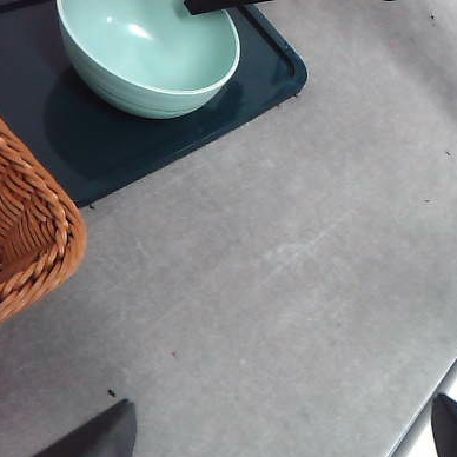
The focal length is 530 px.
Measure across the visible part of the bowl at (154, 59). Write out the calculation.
Actual size ≈ 11.2 cm
Edge pixels: (70, 59), (238, 59)
Apparent size = 238 - 70 = 168 px
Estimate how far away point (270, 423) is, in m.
0.340
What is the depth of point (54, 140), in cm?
35.3
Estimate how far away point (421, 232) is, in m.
0.468
